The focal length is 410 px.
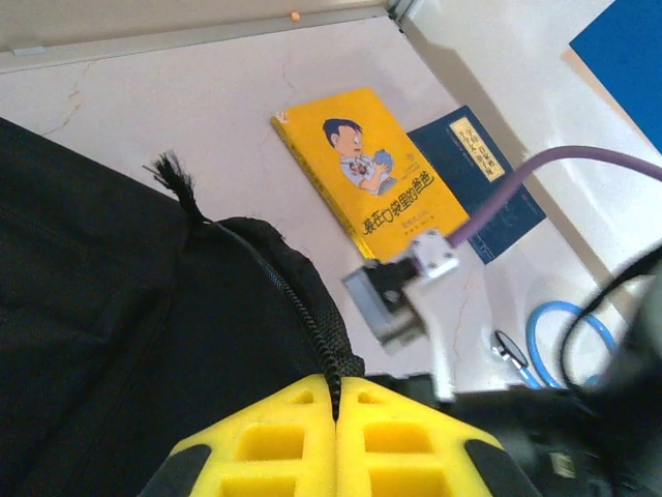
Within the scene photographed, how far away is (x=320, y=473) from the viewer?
2.20 inches

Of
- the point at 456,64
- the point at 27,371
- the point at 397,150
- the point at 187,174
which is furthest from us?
the point at 456,64

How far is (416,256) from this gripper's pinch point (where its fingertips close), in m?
0.111

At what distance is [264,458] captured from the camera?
0.071 m

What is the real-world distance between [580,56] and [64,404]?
661 millimetres

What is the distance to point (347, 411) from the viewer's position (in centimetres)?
7.3

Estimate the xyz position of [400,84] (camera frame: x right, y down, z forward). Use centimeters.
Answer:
(9.5, -22.2, 55.7)

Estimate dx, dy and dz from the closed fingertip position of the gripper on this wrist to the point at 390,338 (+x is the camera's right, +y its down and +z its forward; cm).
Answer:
(2.5, 0.8, 9.4)

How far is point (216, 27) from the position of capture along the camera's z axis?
465mm

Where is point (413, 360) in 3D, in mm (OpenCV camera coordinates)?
(77, 108, 383)

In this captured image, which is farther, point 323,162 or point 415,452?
point 323,162

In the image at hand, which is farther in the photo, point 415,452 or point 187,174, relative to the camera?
point 187,174

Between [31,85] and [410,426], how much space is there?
1.389ft

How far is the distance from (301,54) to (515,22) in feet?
1.022

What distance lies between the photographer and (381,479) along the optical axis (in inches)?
2.26

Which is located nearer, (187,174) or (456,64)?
(187,174)

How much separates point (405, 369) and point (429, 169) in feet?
0.765

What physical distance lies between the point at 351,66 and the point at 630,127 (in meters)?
0.371

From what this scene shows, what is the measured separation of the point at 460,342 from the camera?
41.4cm

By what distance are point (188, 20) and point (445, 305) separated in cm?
41.9

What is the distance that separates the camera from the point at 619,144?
1.764 feet

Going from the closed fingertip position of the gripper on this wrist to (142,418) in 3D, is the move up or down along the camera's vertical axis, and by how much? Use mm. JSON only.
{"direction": "down", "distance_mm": 75}

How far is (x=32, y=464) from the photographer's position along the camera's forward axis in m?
0.228

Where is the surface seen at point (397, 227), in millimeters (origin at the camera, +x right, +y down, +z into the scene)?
(69, -20, 427)

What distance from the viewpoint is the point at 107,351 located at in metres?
0.262

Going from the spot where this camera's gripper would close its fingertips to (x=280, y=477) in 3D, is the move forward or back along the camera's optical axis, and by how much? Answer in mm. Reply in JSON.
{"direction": "back", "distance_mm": 35}

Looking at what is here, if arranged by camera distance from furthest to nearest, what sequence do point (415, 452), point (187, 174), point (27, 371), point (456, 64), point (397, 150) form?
1. point (456, 64)
2. point (397, 150)
3. point (187, 174)
4. point (27, 371)
5. point (415, 452)
